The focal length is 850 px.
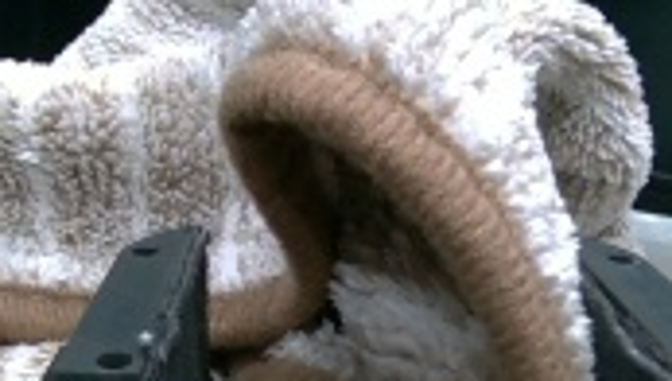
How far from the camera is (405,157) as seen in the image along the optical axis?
0.290ft

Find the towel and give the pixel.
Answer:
(60, 173)

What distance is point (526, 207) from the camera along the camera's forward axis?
0.292 feet

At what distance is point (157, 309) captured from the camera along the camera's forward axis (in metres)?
0.086

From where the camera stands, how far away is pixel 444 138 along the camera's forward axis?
3.51 inches

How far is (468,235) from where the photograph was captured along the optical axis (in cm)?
8.8

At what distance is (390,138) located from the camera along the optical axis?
8.9 cm

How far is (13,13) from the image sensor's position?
4.371 feet

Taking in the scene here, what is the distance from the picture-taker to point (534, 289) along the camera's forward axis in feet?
0.286
